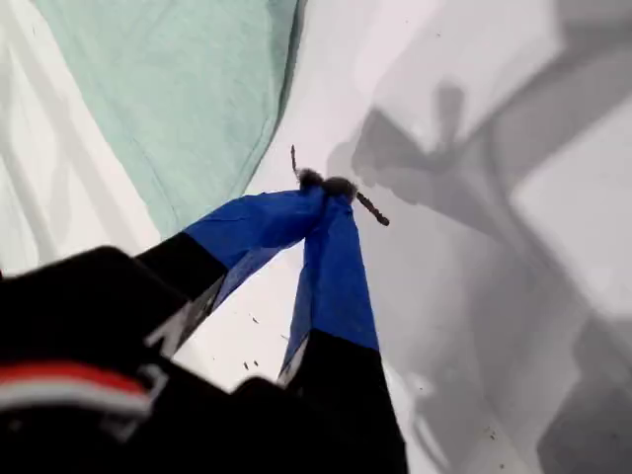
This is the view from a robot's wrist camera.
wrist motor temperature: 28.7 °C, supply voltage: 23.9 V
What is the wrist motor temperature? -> 28.7 °C
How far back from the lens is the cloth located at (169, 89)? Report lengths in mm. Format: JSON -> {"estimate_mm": 251}
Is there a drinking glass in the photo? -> No, there isn't.
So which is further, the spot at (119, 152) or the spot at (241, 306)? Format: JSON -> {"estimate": "spot at (119, 152)"}
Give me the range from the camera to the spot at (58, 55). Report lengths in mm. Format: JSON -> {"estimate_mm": 337}
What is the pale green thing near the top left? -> It looks like a piece of cloth.
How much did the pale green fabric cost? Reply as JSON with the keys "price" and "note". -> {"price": null, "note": "The photo can't show what the fabric cost."}
